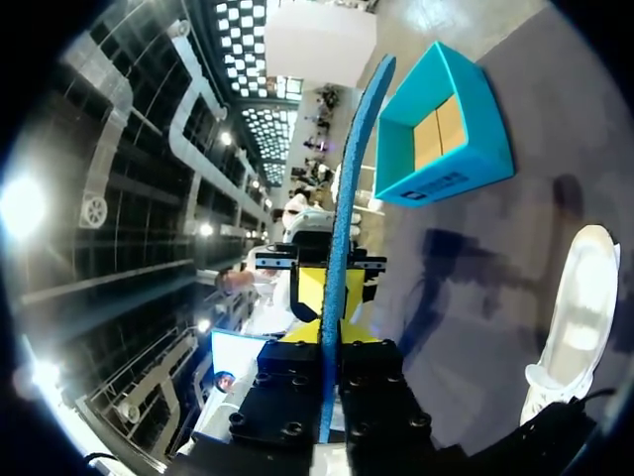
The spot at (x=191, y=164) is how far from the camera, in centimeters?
469.6 cm.

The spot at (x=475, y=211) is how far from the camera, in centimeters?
35.2 cm.

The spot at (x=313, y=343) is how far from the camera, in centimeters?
8.3 cm.

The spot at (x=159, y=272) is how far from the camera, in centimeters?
411.9 cm.

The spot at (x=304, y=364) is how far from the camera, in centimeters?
6.9 cm.

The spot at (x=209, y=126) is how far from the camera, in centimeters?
498.0 cm.

